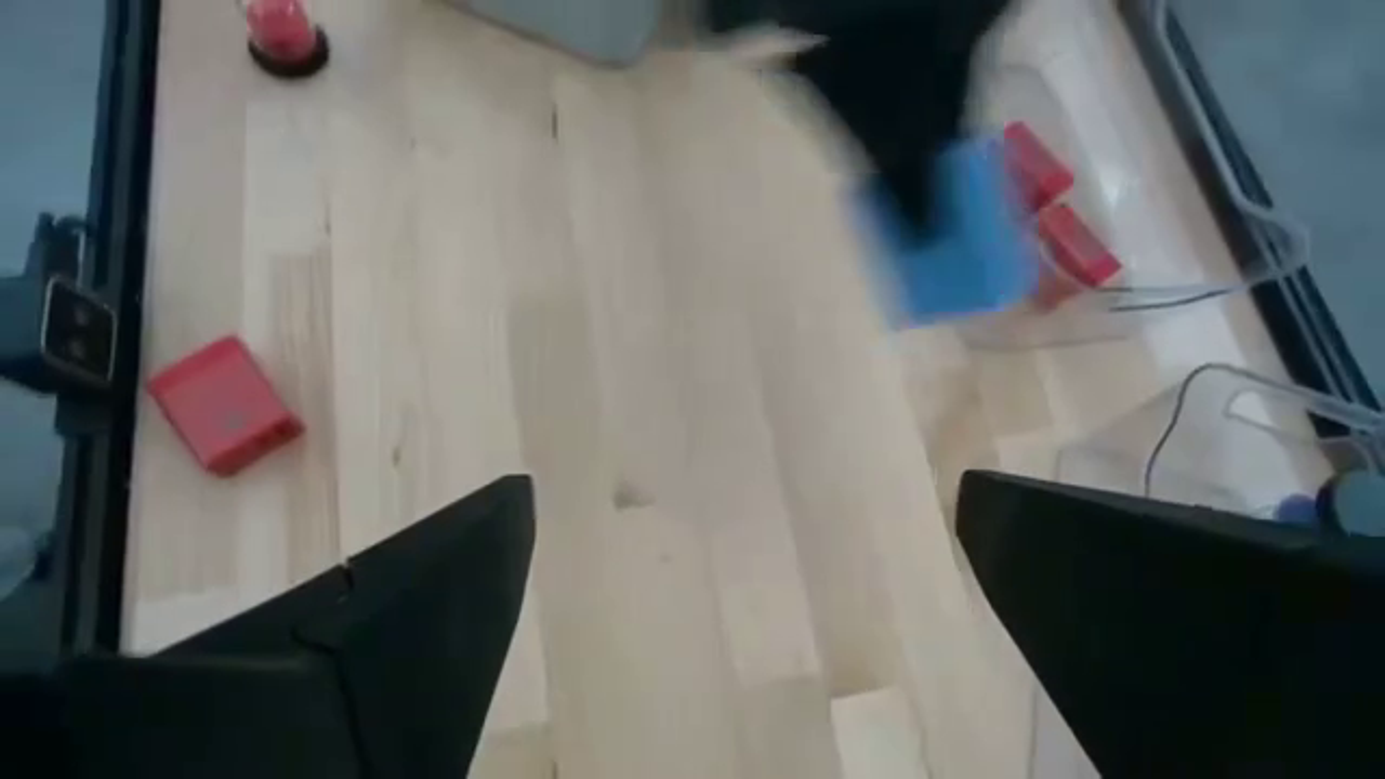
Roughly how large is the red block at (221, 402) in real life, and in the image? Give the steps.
Physical size: about 5.9 cm
Endpoints: (188, 357), (259, 455)
Size in the image = sqrt((259 - 188)^2 + (455 - 357)^2) = 121 px
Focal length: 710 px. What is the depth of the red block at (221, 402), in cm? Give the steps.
Distance from the camera = focal length * physical size / size in the image = 710 * 5.9 / 121 = 34.6 cm
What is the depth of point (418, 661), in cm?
7.1
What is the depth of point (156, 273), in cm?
38.4
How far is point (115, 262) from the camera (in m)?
0.377
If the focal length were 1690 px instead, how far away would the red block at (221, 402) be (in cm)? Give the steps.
Distance from the camera = focal length * physical size / size in the image = 1690 * 5.9 / 121 = 82.4 cm
